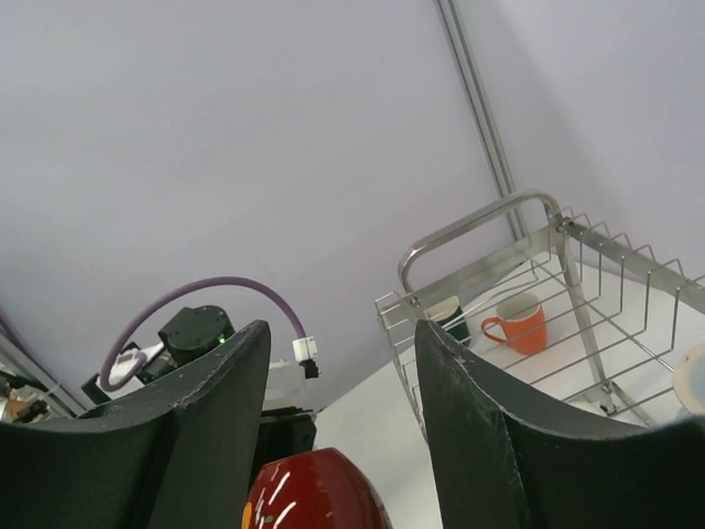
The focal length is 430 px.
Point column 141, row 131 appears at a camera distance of 717 millimeters.
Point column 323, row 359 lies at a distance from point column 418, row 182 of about 451 millimeters.
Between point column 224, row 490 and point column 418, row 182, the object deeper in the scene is point column 418, row 182.
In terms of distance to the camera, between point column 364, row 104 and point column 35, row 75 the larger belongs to point column 364, row 104.
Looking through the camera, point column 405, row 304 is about 501 millimeters away.
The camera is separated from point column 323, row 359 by 988 millimeters.
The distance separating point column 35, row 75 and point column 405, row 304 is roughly 650 millimeters.
